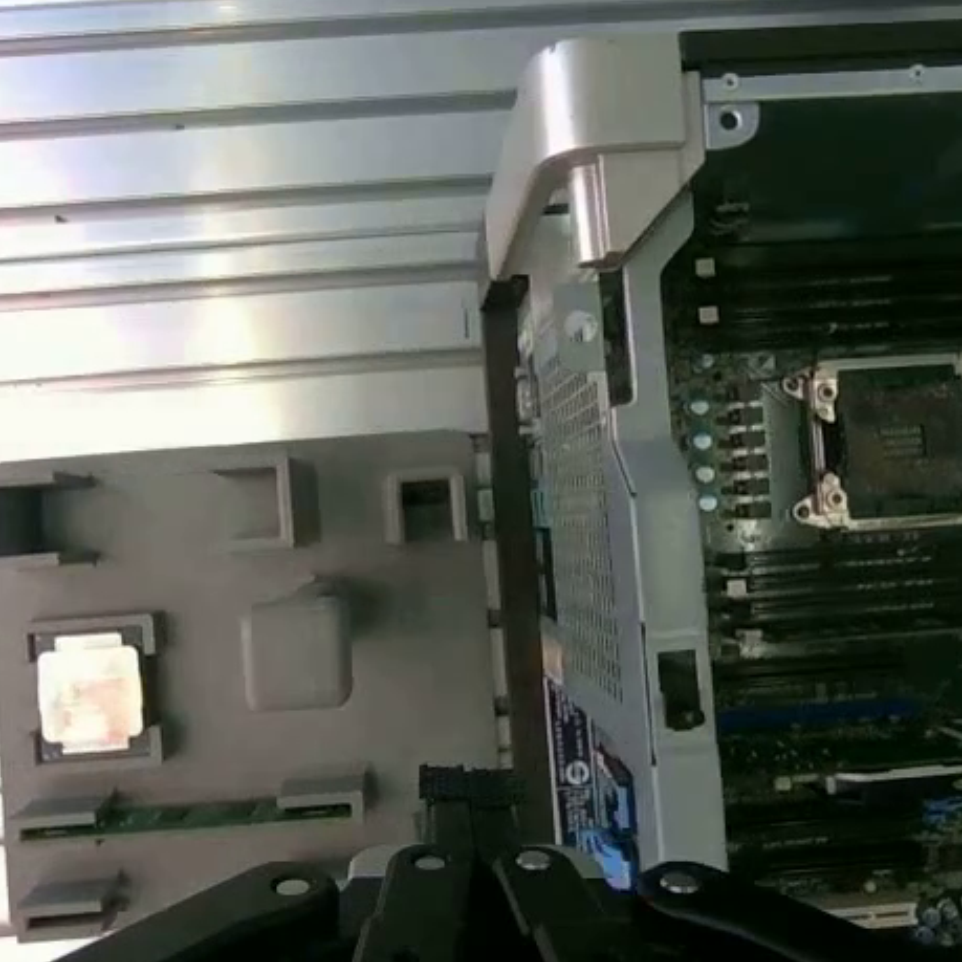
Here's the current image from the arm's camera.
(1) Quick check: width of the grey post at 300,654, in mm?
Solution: 29
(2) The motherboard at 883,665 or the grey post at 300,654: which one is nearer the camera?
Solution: grey post
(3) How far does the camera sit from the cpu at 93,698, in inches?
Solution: 13.6
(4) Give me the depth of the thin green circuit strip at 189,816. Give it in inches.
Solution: 13.8
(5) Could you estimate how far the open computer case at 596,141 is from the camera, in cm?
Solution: 21.1
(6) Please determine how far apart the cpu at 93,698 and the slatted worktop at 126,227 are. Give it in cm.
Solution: 20.9
